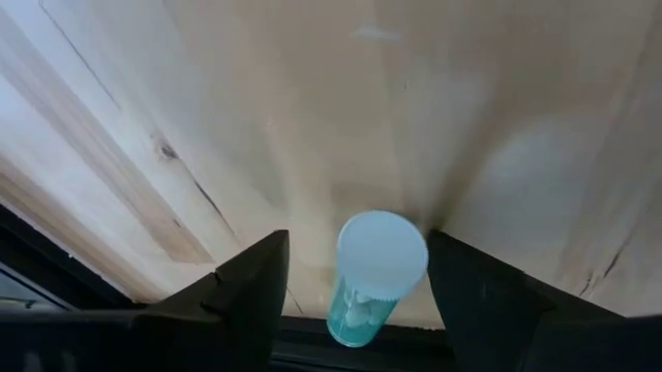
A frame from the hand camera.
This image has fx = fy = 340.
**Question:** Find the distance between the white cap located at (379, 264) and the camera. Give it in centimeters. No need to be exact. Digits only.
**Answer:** 10

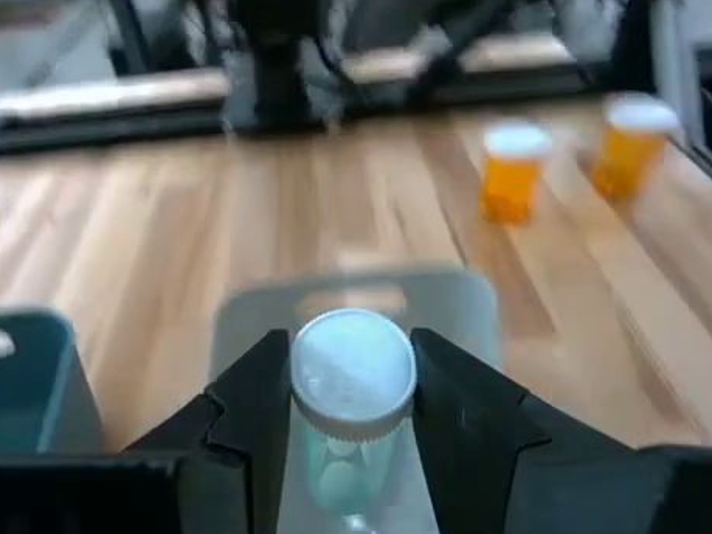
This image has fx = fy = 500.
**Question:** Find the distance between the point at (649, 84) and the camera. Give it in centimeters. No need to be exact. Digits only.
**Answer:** 55

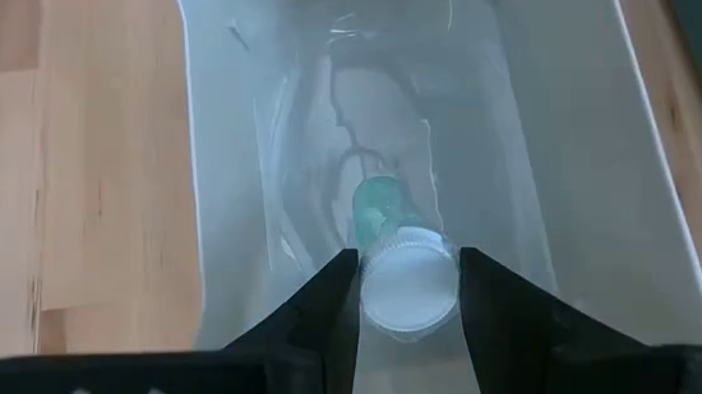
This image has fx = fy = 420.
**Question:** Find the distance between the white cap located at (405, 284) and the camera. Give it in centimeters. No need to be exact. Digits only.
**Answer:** 10

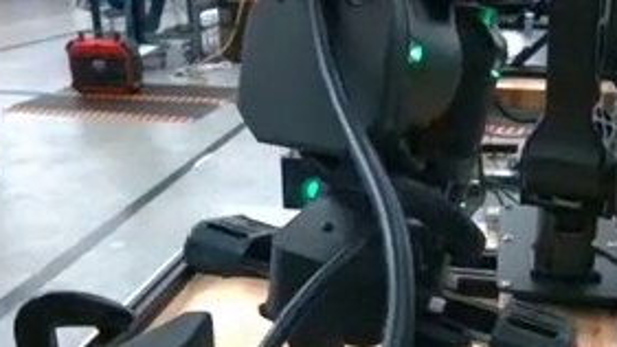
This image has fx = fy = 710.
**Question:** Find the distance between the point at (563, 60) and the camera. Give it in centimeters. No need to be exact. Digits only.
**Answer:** 56

